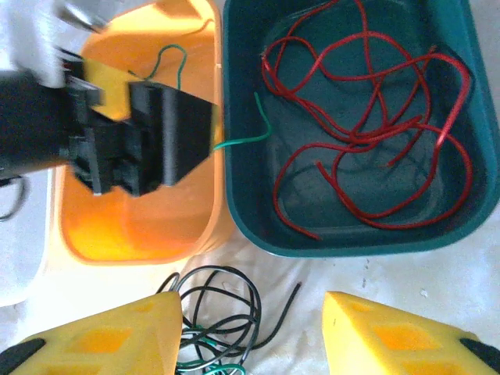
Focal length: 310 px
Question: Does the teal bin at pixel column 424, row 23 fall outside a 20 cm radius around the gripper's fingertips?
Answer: Yes.

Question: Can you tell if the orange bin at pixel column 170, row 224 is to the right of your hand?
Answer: No.

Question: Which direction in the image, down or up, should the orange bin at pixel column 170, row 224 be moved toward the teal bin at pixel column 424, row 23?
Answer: Up.

